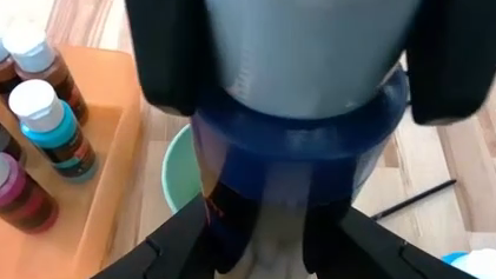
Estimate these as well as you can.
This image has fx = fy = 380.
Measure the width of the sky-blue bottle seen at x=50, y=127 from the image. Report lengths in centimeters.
3.1 centimeters

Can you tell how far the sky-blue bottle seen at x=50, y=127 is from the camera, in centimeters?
About 24.8 centimeters.

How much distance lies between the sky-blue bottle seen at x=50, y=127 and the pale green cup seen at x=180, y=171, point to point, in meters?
roughly 0.093 meters

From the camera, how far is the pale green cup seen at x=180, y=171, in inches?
Around 9.1 inches.

